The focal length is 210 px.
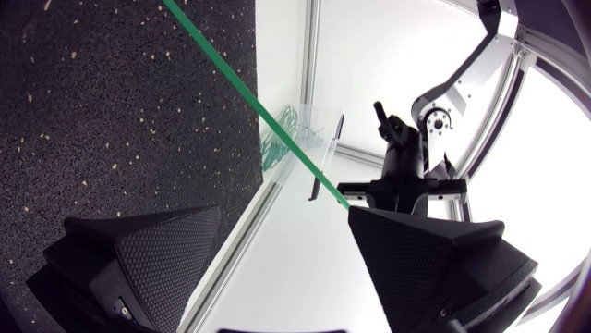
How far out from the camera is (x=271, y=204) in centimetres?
68.7

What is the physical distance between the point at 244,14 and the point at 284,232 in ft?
1.969

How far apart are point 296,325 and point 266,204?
0.389 m

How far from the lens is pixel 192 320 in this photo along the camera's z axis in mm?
375

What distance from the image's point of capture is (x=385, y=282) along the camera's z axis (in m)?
0.065

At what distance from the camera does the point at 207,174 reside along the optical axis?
34.4cm

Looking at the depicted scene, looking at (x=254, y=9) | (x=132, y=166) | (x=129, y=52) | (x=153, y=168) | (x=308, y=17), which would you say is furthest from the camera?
(x=308, y=17)

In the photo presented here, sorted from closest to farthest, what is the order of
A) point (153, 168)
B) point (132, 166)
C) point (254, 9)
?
point (132, 166) → point (153, 168) → point (254, 9)

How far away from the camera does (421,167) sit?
20.3 centimetres

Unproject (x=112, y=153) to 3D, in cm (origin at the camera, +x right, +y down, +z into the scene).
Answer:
(-17.9, -0.3, 16.0)

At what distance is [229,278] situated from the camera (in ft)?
1.649

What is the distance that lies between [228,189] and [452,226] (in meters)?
0.426

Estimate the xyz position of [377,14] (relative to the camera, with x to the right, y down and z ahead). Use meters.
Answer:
(0.291, -0.457, 0.519)

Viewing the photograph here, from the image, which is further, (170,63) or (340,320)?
(340,320)

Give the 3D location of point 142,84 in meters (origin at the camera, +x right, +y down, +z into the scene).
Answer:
(-0.153, -0.076, 0.176)

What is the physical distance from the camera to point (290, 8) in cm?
46.3

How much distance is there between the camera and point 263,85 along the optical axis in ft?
1.549

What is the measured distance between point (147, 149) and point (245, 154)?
263mm

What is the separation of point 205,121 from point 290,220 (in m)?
0.478

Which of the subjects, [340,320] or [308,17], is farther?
[308,17]

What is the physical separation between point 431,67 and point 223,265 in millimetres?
901

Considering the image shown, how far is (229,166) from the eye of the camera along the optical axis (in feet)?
1.348

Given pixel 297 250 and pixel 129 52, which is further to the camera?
pixel 297 250
